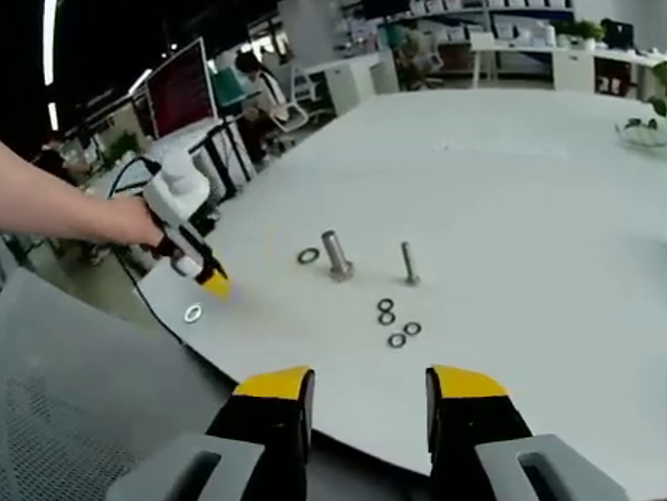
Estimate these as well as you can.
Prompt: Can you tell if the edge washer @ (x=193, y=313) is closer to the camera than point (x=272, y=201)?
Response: Yes

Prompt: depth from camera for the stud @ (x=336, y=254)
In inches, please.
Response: Roughly 14.9 inches

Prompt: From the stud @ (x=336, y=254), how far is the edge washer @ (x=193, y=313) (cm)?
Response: Roughly 25.7 centimeters

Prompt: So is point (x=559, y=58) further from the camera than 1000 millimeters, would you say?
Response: Yes

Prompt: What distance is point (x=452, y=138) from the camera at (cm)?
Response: Roughly 65.4 centimeters

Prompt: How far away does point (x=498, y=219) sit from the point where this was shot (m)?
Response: Roughly 0.394 meters

